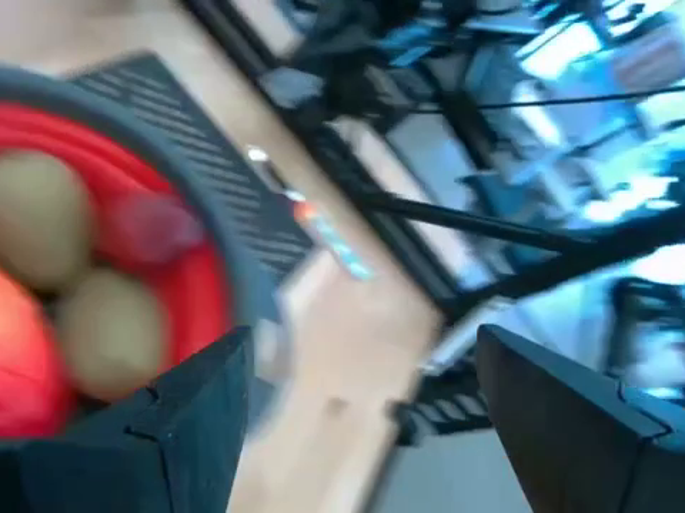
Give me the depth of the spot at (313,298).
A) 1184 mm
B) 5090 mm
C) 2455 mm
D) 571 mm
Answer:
D) 571 mm
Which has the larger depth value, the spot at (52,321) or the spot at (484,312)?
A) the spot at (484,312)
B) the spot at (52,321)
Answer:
A) the spot at (484,312)
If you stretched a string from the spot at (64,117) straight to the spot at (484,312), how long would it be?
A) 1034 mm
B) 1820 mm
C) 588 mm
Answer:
C) 588 mm
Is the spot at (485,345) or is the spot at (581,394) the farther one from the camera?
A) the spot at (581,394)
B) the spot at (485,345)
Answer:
B) the spot at (485,345)
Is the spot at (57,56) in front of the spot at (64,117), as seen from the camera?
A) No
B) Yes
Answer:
A) No
